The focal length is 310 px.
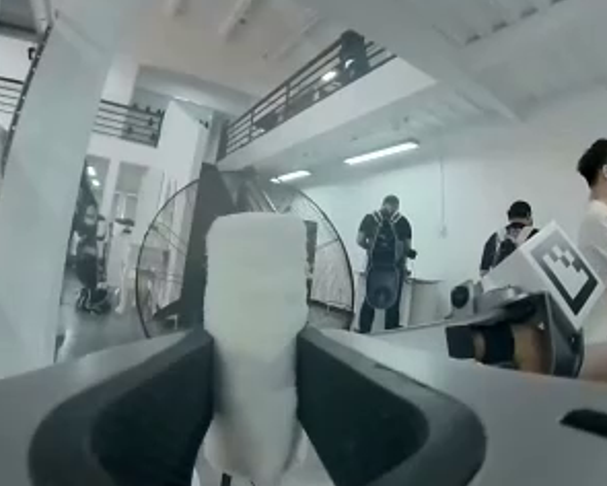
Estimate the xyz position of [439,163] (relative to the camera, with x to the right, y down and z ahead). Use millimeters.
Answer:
(1577, -852, 3410)

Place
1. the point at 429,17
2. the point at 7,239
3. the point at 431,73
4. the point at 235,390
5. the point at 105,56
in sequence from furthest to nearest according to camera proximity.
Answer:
the point at 431,73, the point at 429,17, the point at 105,56, the point at 7,239, the point at 235,390

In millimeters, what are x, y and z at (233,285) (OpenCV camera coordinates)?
(-23, 15, 104)

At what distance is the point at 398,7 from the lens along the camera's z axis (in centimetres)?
165.7

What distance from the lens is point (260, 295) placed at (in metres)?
0.10

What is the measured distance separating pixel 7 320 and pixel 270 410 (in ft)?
3.47

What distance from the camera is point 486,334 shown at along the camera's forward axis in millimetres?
189

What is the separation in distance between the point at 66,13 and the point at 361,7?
5.388 feet

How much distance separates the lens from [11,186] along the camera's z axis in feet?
2.21

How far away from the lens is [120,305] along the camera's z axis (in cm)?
301.5

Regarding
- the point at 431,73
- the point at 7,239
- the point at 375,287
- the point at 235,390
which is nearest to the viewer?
the point at 235,390

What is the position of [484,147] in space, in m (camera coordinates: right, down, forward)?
(1.914, -0.909, 2.974)

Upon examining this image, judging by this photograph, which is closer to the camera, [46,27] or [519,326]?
[519,326]

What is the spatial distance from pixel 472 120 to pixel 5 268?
3896mm

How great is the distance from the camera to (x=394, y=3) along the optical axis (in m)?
1.63

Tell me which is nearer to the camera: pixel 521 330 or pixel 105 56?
pixel 521 330

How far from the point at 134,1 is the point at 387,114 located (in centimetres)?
271.2

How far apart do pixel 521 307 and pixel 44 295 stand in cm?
109.1

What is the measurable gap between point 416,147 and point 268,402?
3.68 meters

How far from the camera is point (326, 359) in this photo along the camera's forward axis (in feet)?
0.34

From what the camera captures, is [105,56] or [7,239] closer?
[7,239]

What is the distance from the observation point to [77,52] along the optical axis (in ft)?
2.40

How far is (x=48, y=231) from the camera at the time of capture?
29.87 inches
